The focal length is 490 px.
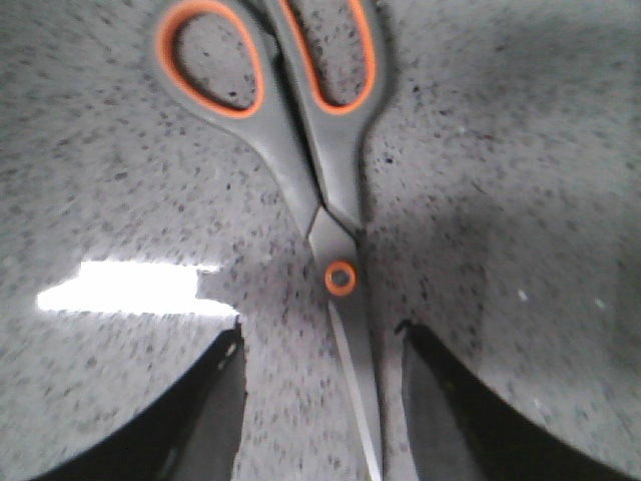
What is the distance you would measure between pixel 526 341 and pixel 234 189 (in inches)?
4.90

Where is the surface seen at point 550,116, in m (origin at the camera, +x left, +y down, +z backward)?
(-0.083, -0.042, -0.182)

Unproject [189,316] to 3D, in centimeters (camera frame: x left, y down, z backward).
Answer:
(5.1, 3.2, -18.6)

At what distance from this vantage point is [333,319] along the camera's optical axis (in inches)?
7.08

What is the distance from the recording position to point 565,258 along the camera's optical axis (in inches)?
7.32

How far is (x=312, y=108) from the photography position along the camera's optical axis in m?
0.171

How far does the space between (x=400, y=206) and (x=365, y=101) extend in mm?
41

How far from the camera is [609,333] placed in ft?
0.618

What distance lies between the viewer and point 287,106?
172mm

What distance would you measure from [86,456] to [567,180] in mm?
176

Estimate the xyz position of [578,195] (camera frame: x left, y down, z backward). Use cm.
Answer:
(-9.5, -1.3, -18.4)

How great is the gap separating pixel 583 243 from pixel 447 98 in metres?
0.075

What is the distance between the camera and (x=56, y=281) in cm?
18.4

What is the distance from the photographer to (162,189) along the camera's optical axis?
0.598 feet

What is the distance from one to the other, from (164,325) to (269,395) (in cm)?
4.8

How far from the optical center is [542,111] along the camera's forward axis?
0.182 metres

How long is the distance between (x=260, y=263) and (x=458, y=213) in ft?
0.251

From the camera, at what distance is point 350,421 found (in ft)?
0.604
